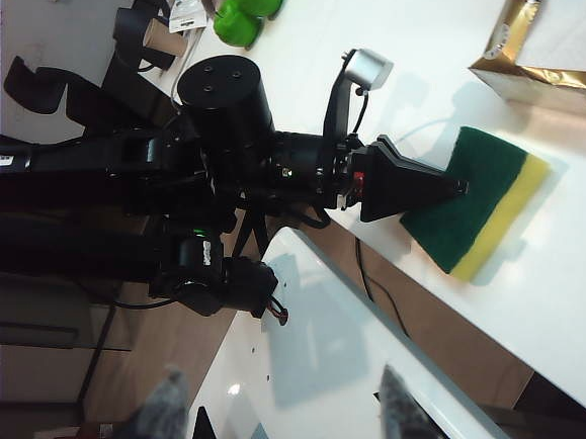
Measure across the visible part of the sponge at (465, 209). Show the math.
Physical size ~ 10.2 cm
Edges: (433, 259), (510, 142)
Size in pixels = sqrt((510 - 433)**2 + (259 - 142)**2) = 140 px
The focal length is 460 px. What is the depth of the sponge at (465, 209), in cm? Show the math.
Depth = focal length * physical size / size in pixels = 460 * 10.2 / 140 = 33.5 cm
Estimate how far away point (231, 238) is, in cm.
253.9
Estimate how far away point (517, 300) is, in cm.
31.6
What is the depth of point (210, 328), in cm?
260.5
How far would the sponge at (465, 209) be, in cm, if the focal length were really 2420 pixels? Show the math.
Depth = focal length * physical size / size in pixels = 2420 * 10.2 / 140 = 176.3 cm
